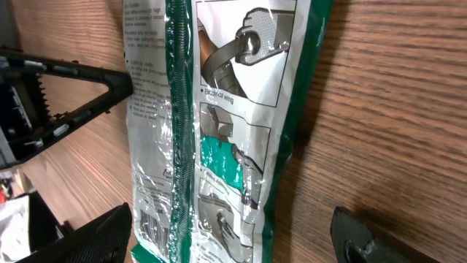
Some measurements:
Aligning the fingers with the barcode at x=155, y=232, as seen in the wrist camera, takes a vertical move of 7.6 cm down.
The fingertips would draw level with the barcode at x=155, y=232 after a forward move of 6.1 cm.
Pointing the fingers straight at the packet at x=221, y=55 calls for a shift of 0.4 cm left and 5.8 cm up.
